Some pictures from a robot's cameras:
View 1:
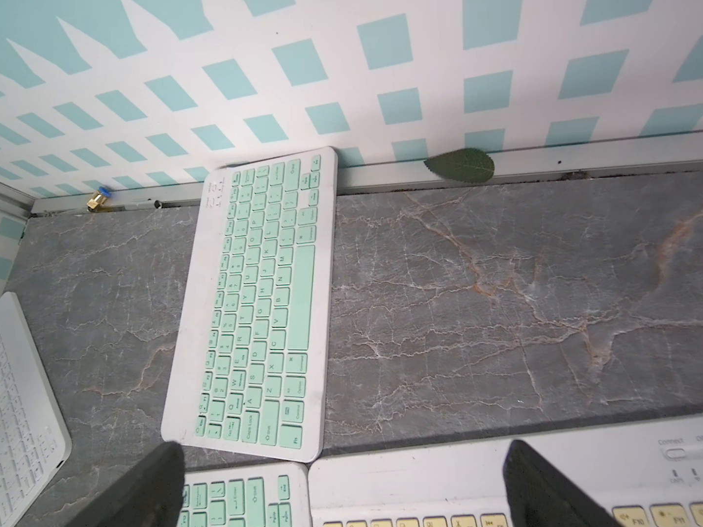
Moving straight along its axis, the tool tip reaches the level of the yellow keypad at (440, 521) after 0.056 meters.
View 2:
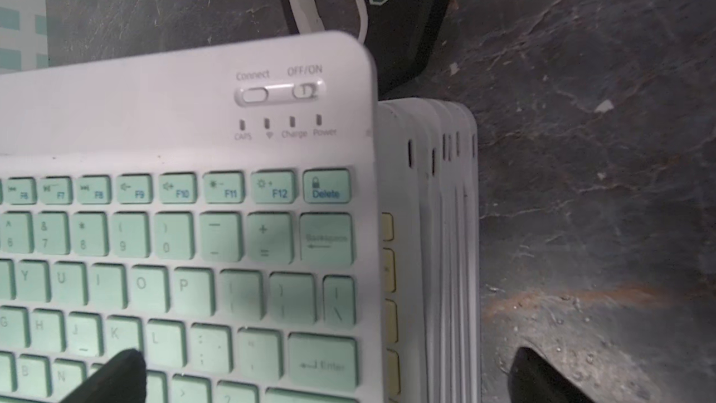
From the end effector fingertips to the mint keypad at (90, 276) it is 0.088 meters.
